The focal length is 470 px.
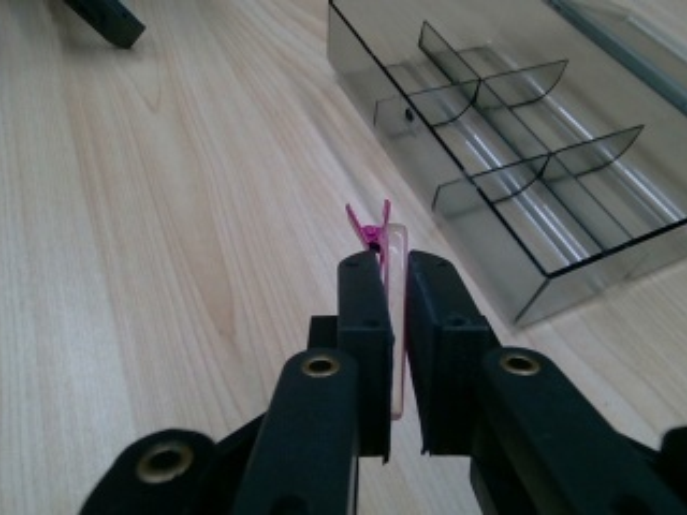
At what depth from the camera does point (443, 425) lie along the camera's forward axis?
0.260 feet

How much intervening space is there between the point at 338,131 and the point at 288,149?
0.029 m

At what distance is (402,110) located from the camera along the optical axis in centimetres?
20.2

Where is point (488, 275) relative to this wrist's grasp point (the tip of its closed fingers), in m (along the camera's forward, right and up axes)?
(0.082, 0.050, 0.001)

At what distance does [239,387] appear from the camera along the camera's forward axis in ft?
0.549

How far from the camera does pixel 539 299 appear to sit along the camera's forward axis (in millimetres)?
164

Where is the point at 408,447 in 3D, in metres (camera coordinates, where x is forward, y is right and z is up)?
(0.159, 0.023, -0.065)

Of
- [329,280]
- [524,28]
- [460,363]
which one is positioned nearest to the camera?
[460,363]

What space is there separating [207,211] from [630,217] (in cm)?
20.3

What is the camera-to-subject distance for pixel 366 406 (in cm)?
7.8

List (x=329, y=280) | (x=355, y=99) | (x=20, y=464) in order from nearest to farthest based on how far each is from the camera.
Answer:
(x=20, y=464) < (x=329, y=280) < (x=355, y=99)

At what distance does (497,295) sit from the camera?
19.3 centimetres

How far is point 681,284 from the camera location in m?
0.207

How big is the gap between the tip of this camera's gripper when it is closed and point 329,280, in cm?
8.6

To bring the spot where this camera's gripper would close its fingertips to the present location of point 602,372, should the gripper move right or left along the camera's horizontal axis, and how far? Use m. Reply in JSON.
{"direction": "right", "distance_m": 0.090}

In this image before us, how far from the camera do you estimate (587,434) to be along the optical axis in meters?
0.055

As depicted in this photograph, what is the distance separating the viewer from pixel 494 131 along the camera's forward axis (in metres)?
0.253

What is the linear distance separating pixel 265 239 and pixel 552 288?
118 mm

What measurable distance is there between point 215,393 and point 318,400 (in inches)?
4.50

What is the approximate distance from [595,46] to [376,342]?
0.817ft

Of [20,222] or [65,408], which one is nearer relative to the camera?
[65,408]

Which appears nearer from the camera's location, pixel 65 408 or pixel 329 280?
pixel 65 408

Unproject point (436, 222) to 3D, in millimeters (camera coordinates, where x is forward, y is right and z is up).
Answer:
(218, 44, 17)

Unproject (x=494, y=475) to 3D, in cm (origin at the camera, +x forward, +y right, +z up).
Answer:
(6.9, 2.3, -3.3)

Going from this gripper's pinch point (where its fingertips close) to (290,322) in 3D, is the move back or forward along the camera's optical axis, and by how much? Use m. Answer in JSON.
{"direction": "forward", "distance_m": 0.071}
